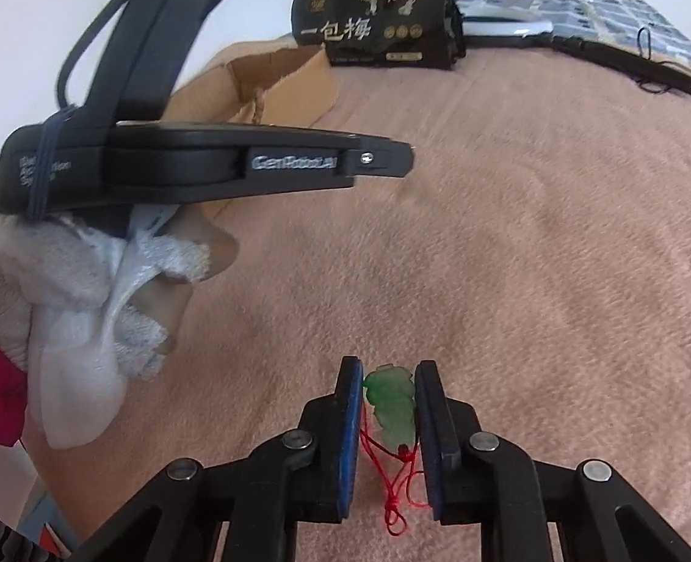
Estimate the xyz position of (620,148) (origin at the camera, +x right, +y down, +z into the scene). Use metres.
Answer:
(0.222, -0.108, 0.233)

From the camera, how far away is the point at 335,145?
11.2 centimetres

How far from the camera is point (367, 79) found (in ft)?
1.343

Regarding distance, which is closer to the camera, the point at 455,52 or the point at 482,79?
the point at 482,79

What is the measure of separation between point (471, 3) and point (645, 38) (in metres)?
0.439

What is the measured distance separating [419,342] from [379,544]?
96mm

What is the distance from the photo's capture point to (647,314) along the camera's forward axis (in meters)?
0.150

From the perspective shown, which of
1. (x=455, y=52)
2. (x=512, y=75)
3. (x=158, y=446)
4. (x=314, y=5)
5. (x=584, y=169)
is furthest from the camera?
(x=314, y=5)

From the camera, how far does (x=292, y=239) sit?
0.809ft

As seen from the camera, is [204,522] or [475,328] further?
[475,328]

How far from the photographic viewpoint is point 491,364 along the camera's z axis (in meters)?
0.161

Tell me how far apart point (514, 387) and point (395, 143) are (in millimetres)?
133

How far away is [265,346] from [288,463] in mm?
129

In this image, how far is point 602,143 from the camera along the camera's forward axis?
0.795 feet

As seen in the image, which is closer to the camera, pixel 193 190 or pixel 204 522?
pixel 204 522

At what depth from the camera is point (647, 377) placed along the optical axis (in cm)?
13.1

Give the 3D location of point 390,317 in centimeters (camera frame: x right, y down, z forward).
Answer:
(2.3, 1.9, 19.1)

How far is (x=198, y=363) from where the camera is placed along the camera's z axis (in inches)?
7.95

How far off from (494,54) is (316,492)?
0.522 meters

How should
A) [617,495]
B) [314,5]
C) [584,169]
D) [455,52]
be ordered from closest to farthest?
[617,495] < [584,169] < [455,52] < [314,5]

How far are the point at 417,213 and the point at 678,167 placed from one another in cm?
22.9

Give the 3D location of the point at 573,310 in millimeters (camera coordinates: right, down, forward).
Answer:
(115, 16, 166)

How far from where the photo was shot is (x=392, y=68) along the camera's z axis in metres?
0.418
